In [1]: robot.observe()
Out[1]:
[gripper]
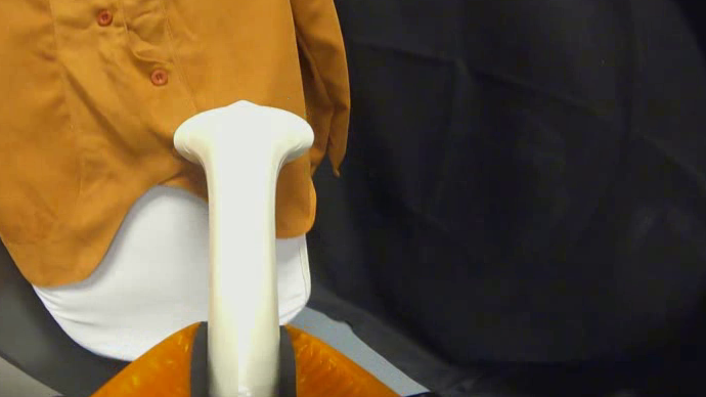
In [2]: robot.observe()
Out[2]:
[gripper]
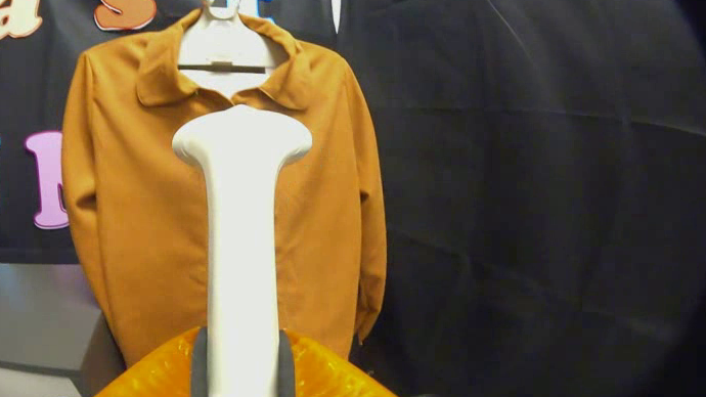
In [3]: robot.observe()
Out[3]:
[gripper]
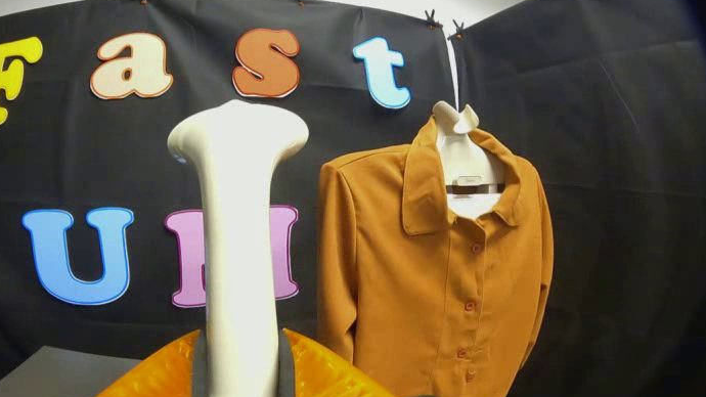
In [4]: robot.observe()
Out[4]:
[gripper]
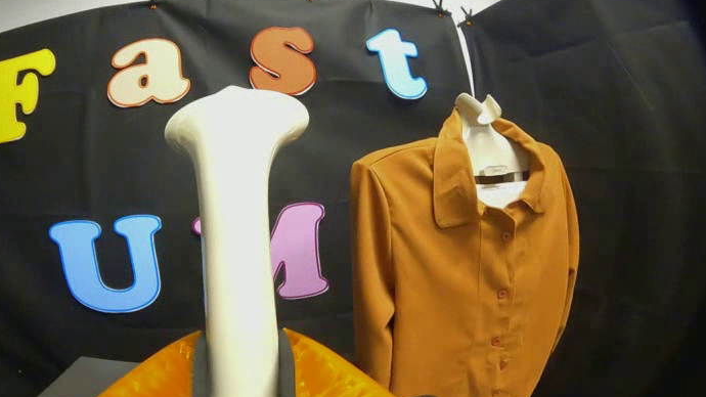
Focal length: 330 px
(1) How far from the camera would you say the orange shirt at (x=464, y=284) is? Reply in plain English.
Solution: Relative to the camera, the orange shirt at (x=464, y=284) sits at a depth of 46.3 cm.
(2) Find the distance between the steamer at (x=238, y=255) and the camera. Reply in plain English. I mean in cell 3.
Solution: Measured from the camera, the steamer at (x=238, y=255) is 12.8 cm away.
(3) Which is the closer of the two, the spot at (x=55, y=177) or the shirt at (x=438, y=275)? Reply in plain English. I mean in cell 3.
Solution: Of the spot at (x=55, y=177) and the shirt at (x=438, y=275), the shallower in depth is the shirt at (x=438, y=275).
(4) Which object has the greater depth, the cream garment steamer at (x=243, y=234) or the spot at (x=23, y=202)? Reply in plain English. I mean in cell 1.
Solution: Between the cream garment steamer at (x=243, y=234) and the spot at (x=23, y=202), the more distant from the lens is the spot at (x=23, y=202).
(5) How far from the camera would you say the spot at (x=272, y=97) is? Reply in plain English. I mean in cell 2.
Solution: The camera is separated from the spot at (x=272, y=97) by 41.1 cm.
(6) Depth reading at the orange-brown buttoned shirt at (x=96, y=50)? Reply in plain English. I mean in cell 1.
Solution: The depth of the orange-brown buttoned shirt at (x=96, y=50) is 20.6 cm.
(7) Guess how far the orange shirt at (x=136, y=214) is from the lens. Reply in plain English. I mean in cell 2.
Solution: The camera is separated from the orange shirt at (x=136, y=214) by 35.3 cm.
